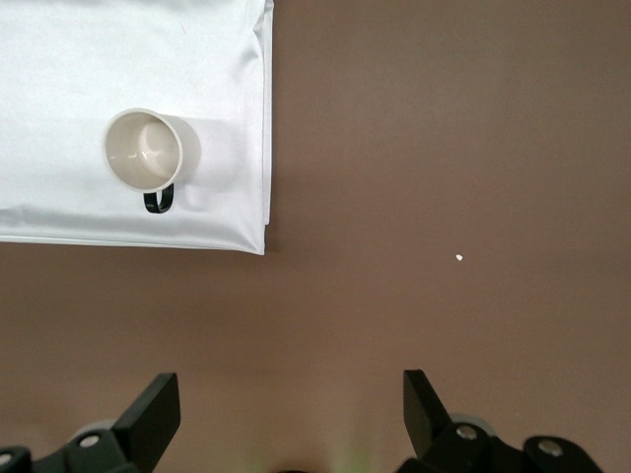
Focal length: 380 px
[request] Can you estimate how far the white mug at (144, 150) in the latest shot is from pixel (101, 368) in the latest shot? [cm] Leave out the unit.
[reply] 36.1
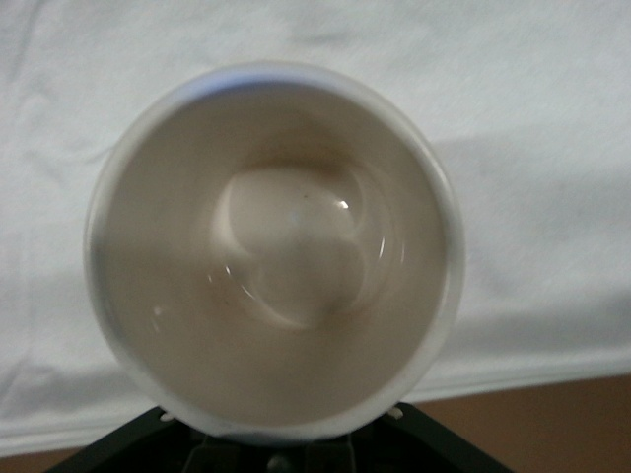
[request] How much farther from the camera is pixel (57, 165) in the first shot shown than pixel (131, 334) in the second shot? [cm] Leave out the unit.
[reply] 42.4
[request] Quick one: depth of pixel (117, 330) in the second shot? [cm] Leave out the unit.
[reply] 9.4
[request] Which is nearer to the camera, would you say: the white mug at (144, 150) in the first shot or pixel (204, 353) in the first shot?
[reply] white mug at (144, 150) in the first shot
